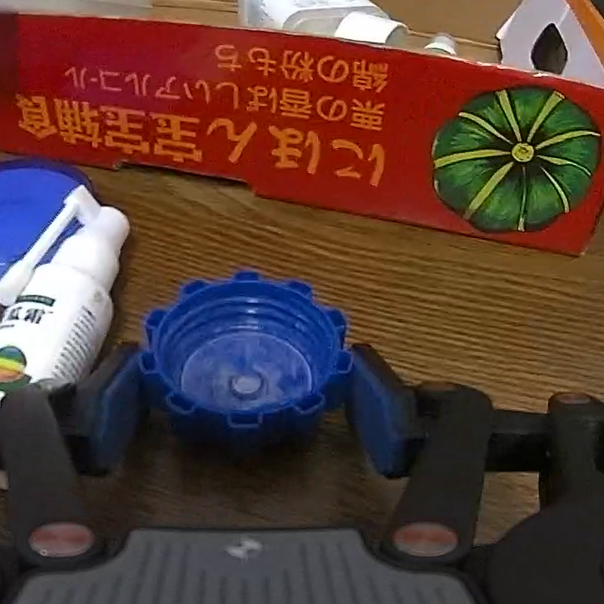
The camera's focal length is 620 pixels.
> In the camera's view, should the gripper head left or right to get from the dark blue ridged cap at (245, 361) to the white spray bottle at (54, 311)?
left
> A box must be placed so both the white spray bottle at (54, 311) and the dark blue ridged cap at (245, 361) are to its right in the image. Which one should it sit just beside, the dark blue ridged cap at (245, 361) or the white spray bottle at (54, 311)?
the white spray bottle
